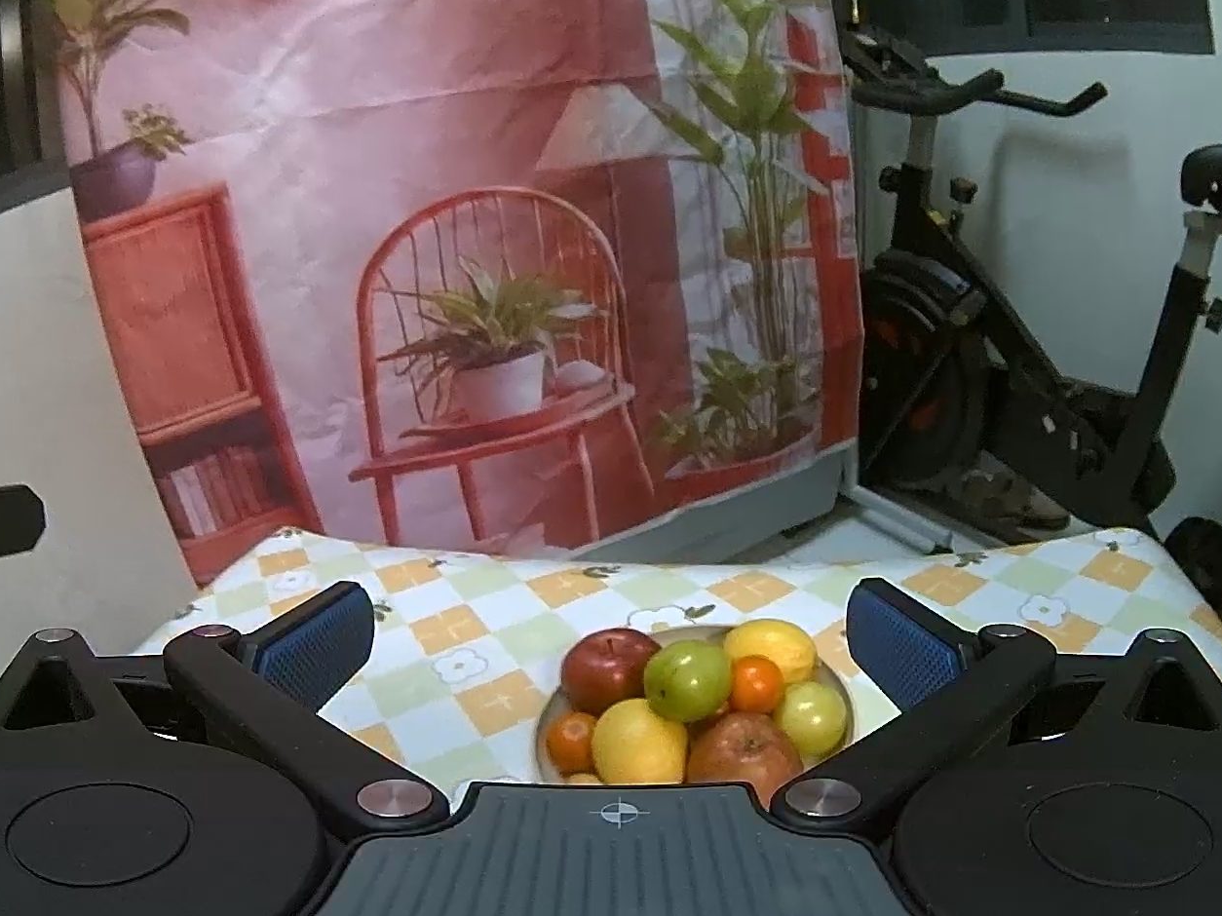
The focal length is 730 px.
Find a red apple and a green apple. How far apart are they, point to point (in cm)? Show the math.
Red apple: pixel (603, 667), depth ≈ 42.8 cm
Green apple: pixel (684, 676), depth ≈ 37.8 cm
Offset in the image plane ≈ 4.6 cm
Depth offset = 42.8 - 37.8 = 5.0 cm
Total distance = sqrt(offset in the image plane^2 + depth offset^2) = sqrt(4.6^2 + 5.0^2) = 6.8 cm
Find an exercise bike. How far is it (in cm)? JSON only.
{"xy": [961, 381], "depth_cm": 128.1}
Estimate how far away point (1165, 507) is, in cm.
114.9
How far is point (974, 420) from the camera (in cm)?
128.8
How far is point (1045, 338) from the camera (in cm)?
135.6
